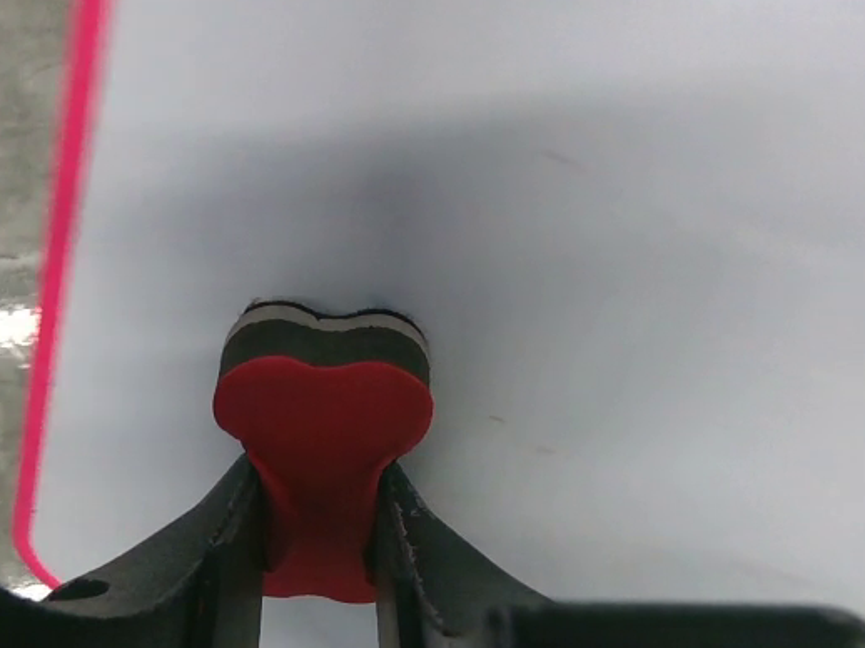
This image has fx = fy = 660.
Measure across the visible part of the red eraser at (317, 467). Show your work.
Actual span ≈ 6.0 cm
Endpoints: (306, 595), (331, 317)
Span in pixels = √((331 - 306)² + (595 - 317)²) = 279 px
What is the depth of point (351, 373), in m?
0.115
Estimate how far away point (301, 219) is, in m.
0.125
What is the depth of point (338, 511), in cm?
12.8
